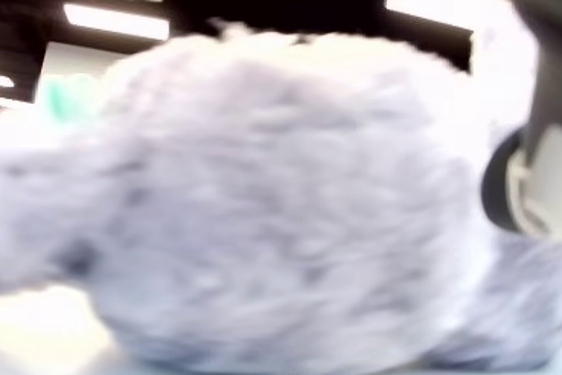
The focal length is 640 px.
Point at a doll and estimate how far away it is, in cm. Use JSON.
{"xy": [290, 200], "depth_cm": 11.6}
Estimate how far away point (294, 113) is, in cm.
11.8
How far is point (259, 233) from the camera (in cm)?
11.6
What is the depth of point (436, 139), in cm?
12.0
